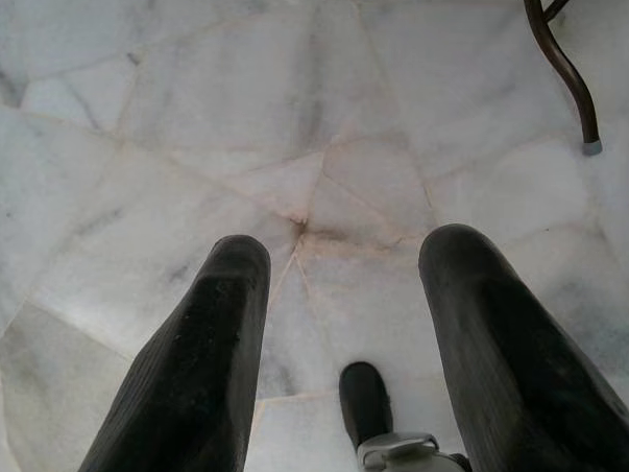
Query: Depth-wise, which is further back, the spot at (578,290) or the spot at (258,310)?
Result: The spot at (578,290).
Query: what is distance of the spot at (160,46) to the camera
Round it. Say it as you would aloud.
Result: Eighty-one centimetres.
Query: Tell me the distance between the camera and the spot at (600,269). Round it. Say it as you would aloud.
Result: Sixty-seven centimetres.
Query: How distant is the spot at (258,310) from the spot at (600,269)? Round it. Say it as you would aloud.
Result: Seventy-five centimetres.
